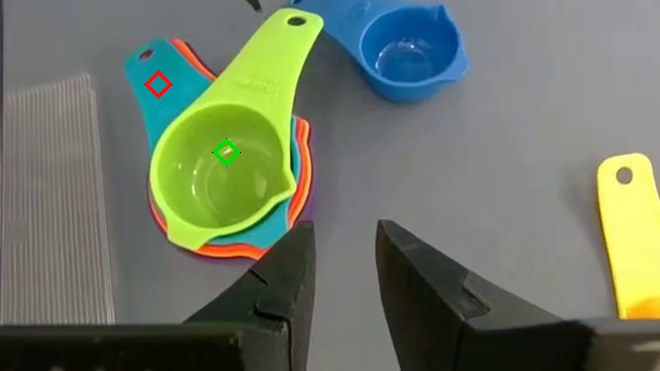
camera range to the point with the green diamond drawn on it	8.0 inches
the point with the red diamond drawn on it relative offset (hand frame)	3.6 inches to the left / 1.0 inches up / 4.5 inches forward
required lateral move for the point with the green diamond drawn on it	left
